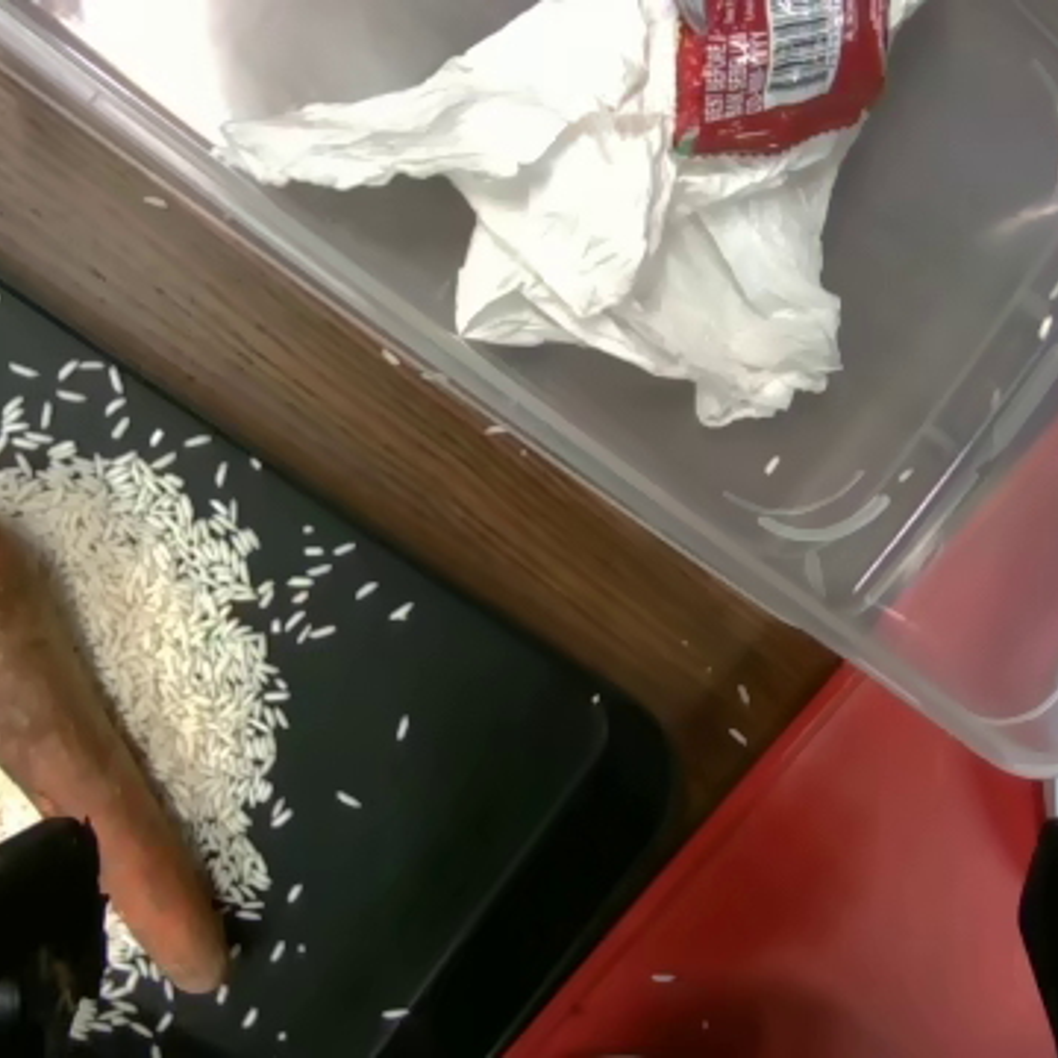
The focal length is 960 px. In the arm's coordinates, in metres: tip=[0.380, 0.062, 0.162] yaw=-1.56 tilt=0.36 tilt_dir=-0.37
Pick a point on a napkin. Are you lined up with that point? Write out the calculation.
Napkin: pixel (627, 239)
Where the gripper would land: (478, 578)
Gap right in the image ≈ 0.032 m
Gap up in the image ≈ 0.085 m
Image right, in the arm's axes = (cos(yaw), sin(yaw)) = (cos(-1.56), sin(-1.56)) = (0.011, -1.000)
Image up, in the arm's axes = (-sin(yaw), cos(yaw)) = (1.000, 0.011)
Move = gap right × image right + gap up × image up = 0.032 × (0.011, -1.000) + 0.085 × (1.000, 0.011) = (0.085, -0.031) m
New position = tip + move = (0.380, 0.062) + (0.085, -0.031) = (0.465, 0.031) m
Distance to move = √(0.085² + (-0.031)²) = 0.090 m
Lined up (within 0.02 m)? 0.090 ≥ 0.02, so no
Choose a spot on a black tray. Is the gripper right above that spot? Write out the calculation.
Black tray: pixel (480, 794)
Where the gripper would land: (478, 578)
Gap right in the image ≈ 0.000 m
Gap up in the image ≈ -0.063 m
Image right, in the arm's axes = (cos(yaw), sin(yaw)) = (cos(-1.56), sin(-1.56)) = (0.011, -1.000)
Image up, in the arm's axes = (-sin(yaw), cos(yaw)) = (1.000, 0.011)
Move = gap right × image right + gap up × image up = 0.000 × (0.011, -1.000) + (-0.063) × (1.000, 0.011) = (-0.063, -0.001) m
New position = tip + move = (0.380, 0.062) + (-0.063, -0.001) = (0.317, 0.061) m
Distance to move = √((-0.063)² + (-0.001)²) = 0.063 m
Lined up (within 0.02 m)? 0.063 ≥ 0.02, so no
